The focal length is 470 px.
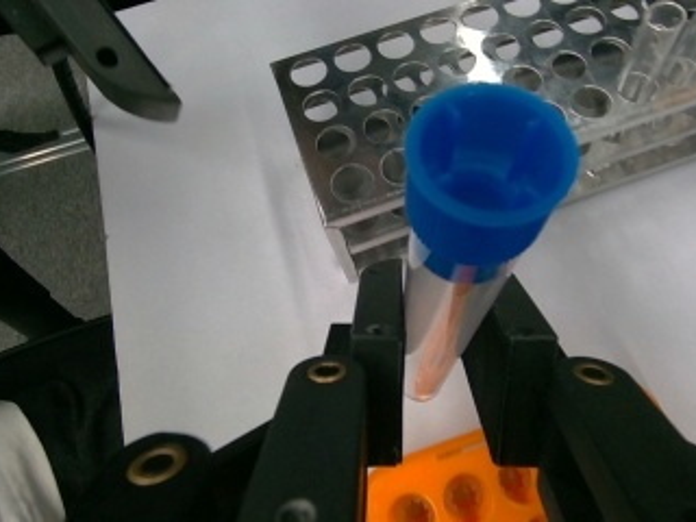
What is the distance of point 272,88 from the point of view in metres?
0.338

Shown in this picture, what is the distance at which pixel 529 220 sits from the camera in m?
0.037

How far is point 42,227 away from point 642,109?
1.288 meters

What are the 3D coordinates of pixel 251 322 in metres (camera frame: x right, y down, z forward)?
(-0.054, 0.035, 0.272)

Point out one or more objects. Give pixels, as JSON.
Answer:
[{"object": "clear test tube", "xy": [457, 294]}]

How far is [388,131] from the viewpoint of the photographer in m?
0.221

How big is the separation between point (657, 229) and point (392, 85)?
170 millimetres

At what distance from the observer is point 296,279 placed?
10.93 inches

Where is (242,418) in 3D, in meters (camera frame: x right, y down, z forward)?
(-0.054, 0.082, 0.251)

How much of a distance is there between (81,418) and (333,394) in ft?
1.263

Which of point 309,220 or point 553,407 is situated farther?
point 309,220

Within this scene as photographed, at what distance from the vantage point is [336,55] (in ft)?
0.793

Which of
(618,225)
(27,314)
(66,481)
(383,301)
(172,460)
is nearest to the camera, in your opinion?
(172,460)

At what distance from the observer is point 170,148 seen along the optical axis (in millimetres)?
330

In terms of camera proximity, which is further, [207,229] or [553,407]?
[207,229]

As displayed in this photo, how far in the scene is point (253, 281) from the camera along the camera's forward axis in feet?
0.924

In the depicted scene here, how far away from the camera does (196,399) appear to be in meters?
0.259

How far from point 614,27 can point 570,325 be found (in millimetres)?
152
